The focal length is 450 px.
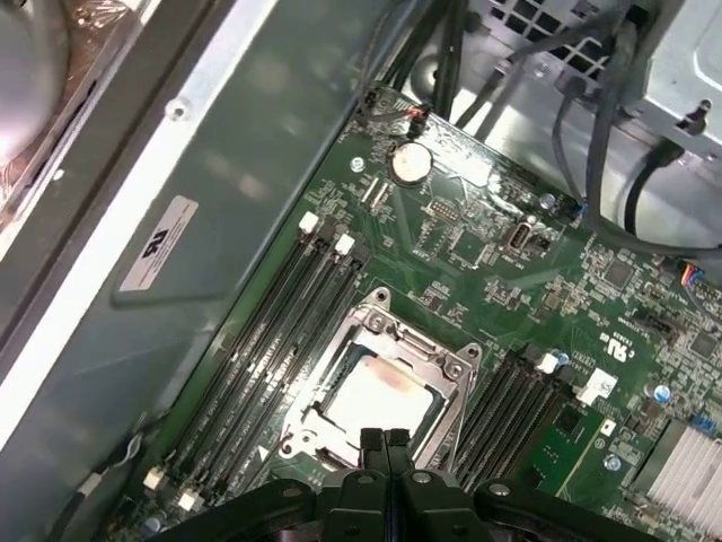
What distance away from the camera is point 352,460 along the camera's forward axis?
8.89 inches

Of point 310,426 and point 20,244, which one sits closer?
point 20,244

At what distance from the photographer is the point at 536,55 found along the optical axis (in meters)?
0.242

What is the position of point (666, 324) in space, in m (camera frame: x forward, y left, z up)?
(0.224, -0.156, -0.025)

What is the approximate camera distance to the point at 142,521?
233 mm

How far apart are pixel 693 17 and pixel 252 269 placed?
0.205 metres

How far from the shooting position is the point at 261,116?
4.98 inches

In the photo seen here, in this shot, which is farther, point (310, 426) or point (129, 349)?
point (310, 426)

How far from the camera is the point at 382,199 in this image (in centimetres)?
23.4

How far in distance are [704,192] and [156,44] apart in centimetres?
28.3

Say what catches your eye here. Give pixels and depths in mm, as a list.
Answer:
- green motherboard (485, 237): 233 mm

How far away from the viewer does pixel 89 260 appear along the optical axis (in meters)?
0.085

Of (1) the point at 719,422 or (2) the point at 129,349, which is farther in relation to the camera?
(1) the point at 719,422

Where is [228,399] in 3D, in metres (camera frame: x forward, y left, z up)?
(0.232, 0.067, -0.064)

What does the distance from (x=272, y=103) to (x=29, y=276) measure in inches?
3.01

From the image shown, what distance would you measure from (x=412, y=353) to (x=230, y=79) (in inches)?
6.60

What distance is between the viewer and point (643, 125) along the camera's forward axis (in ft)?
0.797

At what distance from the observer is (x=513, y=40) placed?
244 mm
